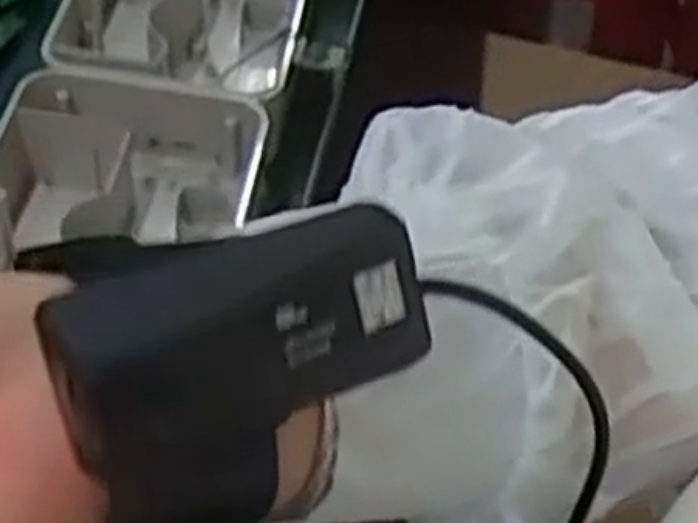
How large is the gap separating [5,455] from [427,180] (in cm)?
13.1

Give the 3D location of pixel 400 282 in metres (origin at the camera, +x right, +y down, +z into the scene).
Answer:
(0.010, 0.004, 0.228)

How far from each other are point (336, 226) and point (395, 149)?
0.095 metres

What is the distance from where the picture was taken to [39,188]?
1.616ft

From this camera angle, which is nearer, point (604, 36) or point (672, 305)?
point (672, 305)

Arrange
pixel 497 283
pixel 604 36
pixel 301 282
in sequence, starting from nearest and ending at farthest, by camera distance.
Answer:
pixel 301 282 < pixel 497 283 < pixel 604 36

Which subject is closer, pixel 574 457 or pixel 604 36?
pixel 574 457

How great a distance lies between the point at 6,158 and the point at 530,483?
27.3cm

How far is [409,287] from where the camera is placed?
9.04 inches

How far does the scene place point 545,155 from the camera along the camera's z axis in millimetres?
309

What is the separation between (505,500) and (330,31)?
42.3 centimetres

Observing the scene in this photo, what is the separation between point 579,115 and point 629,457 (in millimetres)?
97

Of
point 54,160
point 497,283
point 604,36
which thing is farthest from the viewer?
point 604,36

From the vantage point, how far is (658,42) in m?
1.533

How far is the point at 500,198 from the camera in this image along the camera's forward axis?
300mm

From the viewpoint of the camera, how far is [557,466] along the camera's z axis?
29.1 cm

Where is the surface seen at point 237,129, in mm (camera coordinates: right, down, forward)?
(-44, -52, 485)

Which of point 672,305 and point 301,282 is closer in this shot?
point 301,282

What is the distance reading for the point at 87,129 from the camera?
47.7 centimetres

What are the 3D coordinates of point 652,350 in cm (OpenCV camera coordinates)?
(7.7, 2.3, 30.9)

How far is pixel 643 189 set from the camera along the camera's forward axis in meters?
0.323

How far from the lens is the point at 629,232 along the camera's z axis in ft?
0.976

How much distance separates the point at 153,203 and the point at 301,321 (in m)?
0.291
